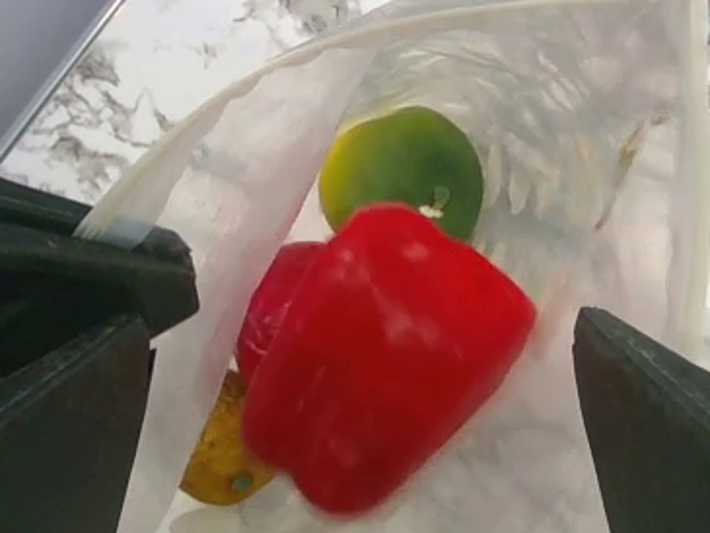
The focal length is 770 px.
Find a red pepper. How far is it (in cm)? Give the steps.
Position in the image: (405, 327)
Edge pixels: (297, 294), (455, 429)
Size in pixels = sqrt((455 - 297)**2 + (429 - 294)**2) = 208 px
Real size ~ 7.7 cm
Depth = focal length * real size / size in pixels = 770 * 7.7 / 208 = 28.5 cm
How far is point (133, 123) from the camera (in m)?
0.468
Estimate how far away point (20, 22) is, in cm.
51.2
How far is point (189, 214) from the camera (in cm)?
17.4
